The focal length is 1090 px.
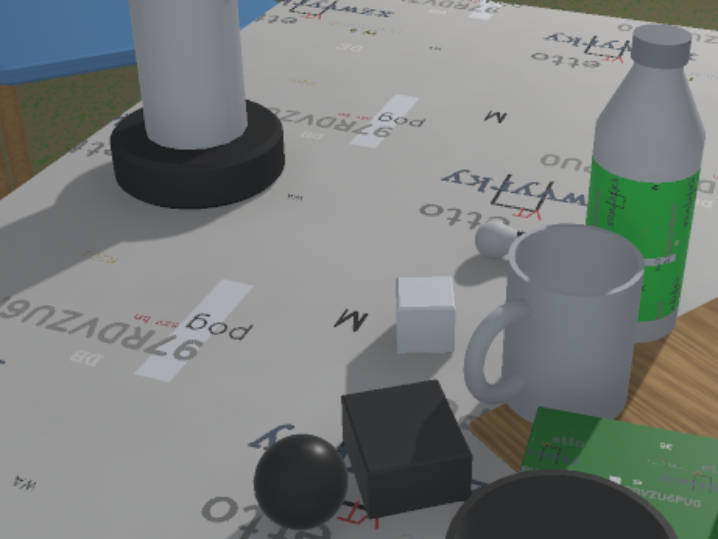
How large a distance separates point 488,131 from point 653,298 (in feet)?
0.941

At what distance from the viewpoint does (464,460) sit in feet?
1.658

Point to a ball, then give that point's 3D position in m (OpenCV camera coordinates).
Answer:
(301, 482), at (-0.025, 0.093, 0.484)

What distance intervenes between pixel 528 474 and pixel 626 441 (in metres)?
0.132

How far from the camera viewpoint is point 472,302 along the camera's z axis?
2.157 feet

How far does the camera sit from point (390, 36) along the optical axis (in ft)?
3.369

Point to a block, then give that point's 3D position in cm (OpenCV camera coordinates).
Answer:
(405,449), at (2.2, 8.3, 50.8)

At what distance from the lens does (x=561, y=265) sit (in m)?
0.581

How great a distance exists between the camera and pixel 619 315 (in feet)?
1.724

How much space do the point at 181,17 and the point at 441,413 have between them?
1.081 feet

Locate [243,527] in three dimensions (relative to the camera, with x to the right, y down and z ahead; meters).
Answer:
(-0.052, 0.118, 0.512)

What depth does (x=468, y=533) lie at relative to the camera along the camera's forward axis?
38.6cm

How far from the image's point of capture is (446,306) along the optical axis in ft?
1.967

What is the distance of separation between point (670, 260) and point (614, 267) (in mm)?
45

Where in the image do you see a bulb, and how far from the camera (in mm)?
[496, 239], 682 mm

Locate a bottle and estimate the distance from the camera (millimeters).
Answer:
(651,169), 558 millimeters

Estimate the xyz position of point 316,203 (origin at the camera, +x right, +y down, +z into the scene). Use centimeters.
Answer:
(-2.9, -4.6, 76.3)

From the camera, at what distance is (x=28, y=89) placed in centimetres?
250.9
